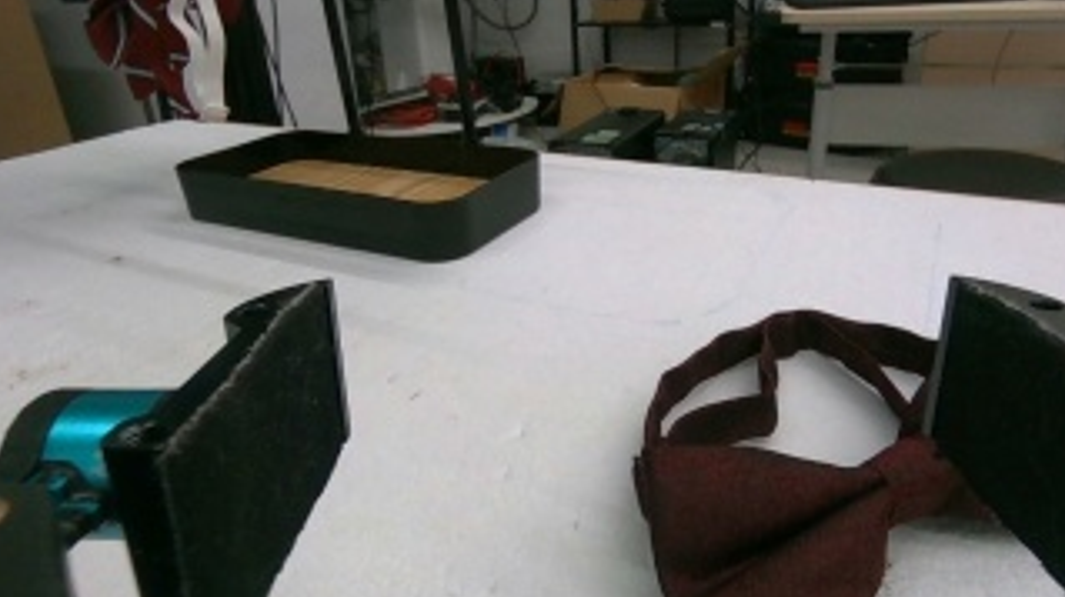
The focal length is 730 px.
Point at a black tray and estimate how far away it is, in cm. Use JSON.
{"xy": [435, 231], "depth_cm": 33.7}
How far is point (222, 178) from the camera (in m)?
0.391
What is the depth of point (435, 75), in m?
3.257
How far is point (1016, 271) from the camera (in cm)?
30.4
